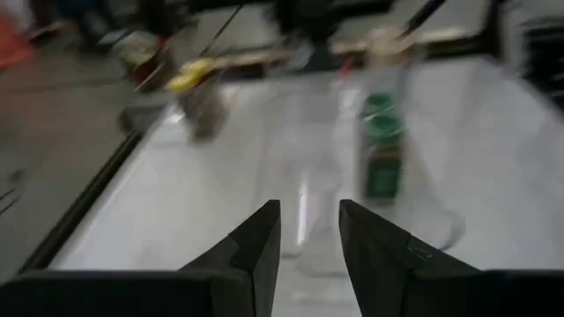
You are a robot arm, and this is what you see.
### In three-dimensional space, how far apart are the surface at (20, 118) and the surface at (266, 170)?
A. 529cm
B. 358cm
B

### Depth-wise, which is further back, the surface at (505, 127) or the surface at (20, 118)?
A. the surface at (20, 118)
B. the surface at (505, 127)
A

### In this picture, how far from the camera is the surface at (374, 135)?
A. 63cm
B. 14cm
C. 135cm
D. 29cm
D

